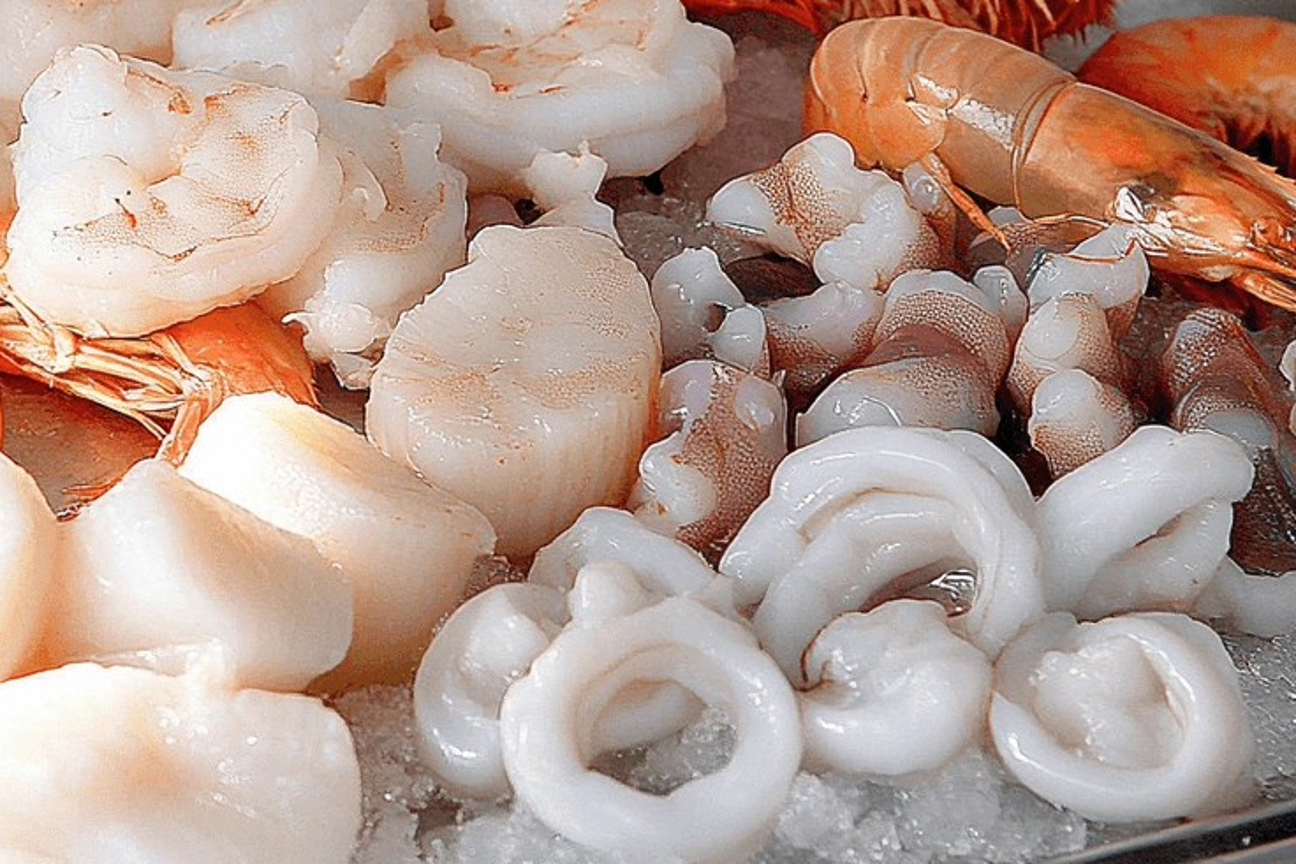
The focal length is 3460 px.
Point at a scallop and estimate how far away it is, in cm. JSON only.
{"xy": [525, 382], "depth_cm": 49.4}
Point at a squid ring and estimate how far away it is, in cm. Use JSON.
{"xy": [638, 660], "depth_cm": 45.2}
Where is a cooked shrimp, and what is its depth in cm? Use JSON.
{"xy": [1096, 168], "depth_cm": 57.1}
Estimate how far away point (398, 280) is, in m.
0.52
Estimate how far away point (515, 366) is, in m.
0.50
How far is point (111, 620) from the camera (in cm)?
45.3
